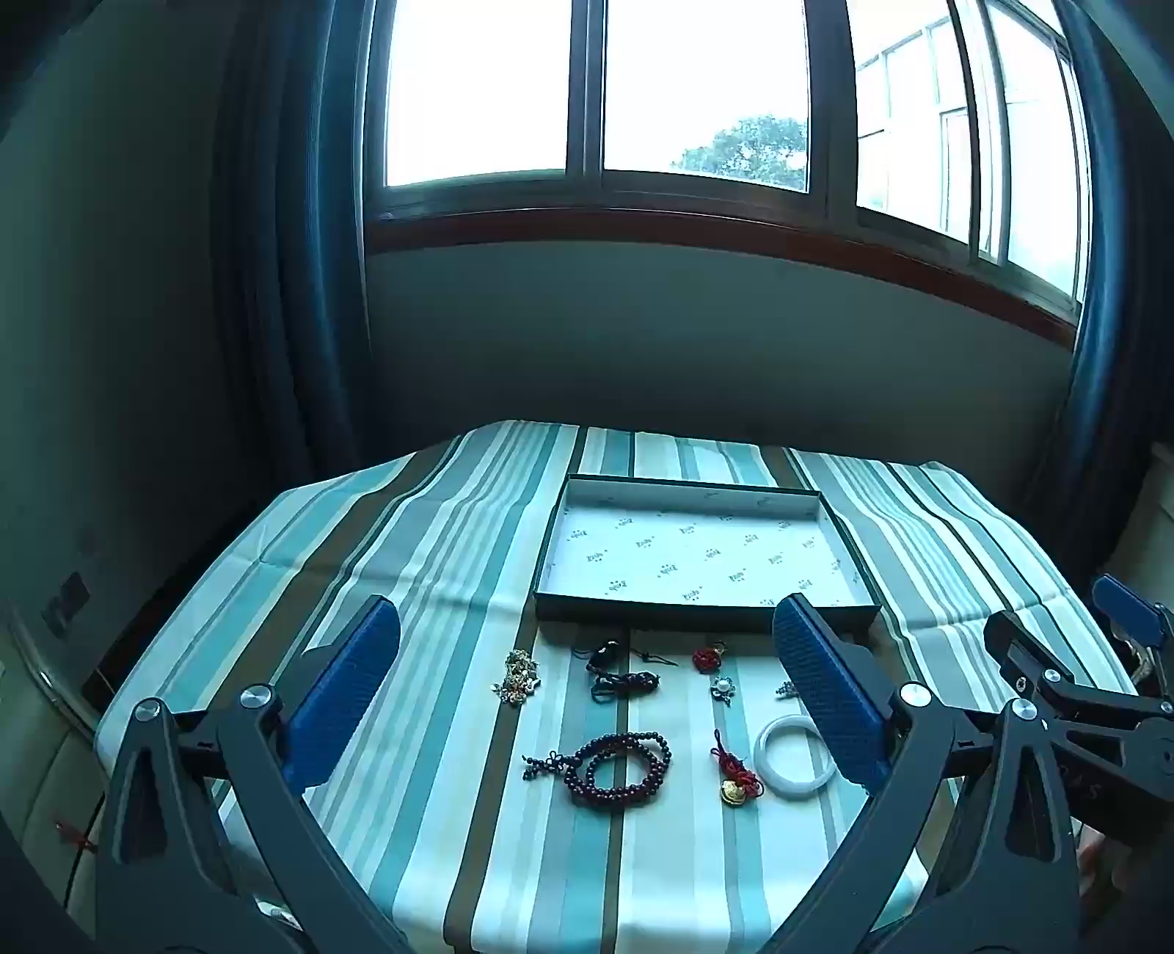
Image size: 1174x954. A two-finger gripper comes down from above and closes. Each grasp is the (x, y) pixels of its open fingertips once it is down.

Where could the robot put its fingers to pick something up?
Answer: [[577, 681], [626, 644]]

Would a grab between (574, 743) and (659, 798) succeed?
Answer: No

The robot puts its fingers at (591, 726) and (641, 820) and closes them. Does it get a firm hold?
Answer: Yes

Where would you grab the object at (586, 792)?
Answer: [[600, 729], [632, 815]]

